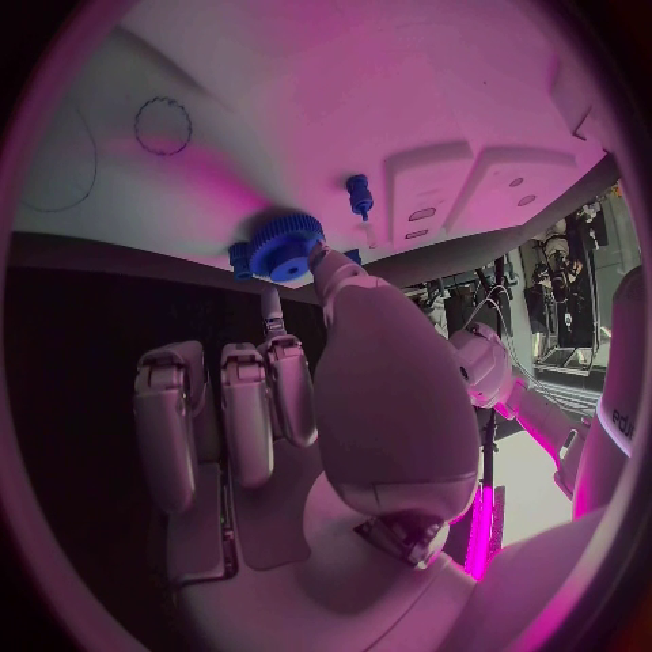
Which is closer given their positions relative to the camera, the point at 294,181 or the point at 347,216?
the point at 294,181

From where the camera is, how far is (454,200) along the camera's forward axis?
4.49 inches

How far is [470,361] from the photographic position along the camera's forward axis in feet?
0.627

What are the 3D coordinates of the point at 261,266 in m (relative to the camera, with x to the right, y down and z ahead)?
(-0.049, -0.038, 0.140)

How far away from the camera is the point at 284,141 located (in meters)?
0.065

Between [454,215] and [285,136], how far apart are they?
16.4 centimetres

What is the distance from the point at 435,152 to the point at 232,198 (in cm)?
11.9

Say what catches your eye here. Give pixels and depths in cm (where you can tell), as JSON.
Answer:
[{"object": "board", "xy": [408, 95]}, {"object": "gear", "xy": [285, 247], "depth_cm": 12.9}]

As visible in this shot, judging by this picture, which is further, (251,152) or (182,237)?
(182,237)

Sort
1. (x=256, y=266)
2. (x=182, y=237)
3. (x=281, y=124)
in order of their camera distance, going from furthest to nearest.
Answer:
1. (x=256, y=266)
2. (x=182, y=237)
3. (x=281, y=124)

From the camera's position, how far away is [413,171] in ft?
0.276

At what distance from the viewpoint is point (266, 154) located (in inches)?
2.72

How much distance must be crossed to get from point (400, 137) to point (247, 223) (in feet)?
0.342

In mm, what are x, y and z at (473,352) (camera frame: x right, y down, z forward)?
(209, 29, 200)

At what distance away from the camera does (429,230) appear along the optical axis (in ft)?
0.531

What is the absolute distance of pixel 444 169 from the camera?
3.17 inches

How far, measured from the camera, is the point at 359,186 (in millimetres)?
97

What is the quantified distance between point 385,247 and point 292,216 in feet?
0.452
